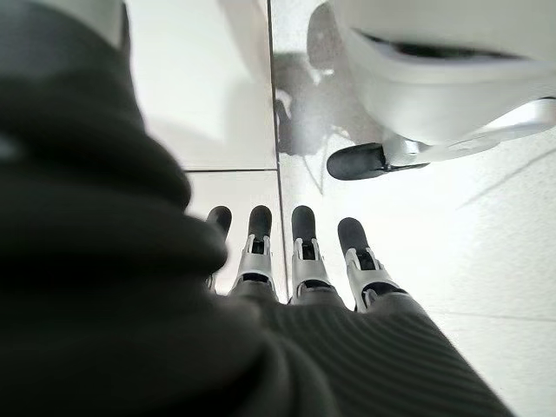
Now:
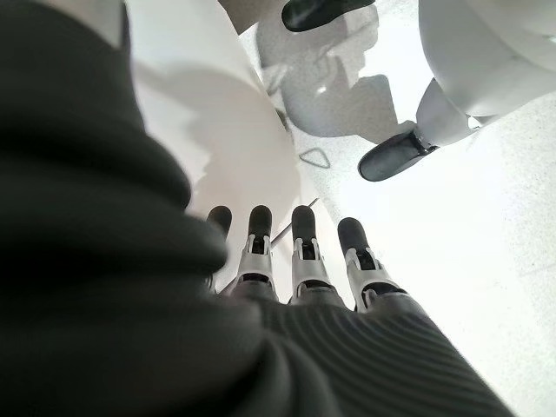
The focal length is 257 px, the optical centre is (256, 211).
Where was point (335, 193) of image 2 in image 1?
[299, 175]
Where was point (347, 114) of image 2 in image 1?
[341, 104]
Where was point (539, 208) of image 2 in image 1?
[465, 259]
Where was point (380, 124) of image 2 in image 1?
[364, 127]
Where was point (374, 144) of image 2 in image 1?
[352, 144]
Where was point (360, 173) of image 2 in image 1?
[327, 169]
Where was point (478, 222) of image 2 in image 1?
[407, 250]
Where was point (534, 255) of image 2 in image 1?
[442, 297]
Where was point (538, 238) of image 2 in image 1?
[452, 283]
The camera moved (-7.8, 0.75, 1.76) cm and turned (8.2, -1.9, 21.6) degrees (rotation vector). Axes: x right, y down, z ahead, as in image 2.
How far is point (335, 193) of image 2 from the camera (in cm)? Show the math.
In image 1: (299, 175)
Lens distortion: small
With the camera's turn undone = (299, 175) rotated by (-8.2, 1.9, -21.6) degrees = (298, 196)
Shift in x = 298 - 335 = -37 px
Pixels from centre = 298 - 256 = 42 px
Depth = (focal length × move right - pixels from centre × move ahead) / shift = (257 × (-7.8) - 42 × 1.76) / (-37) = (-2004.6 - 73.92) / (-37) = -2078.52 / (-37) = 56.2 cm
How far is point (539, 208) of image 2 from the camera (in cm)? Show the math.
In image 1: (465, 259)
Lens distortion: too large to triangulate
Depth by eye ≈ 46.3 cm
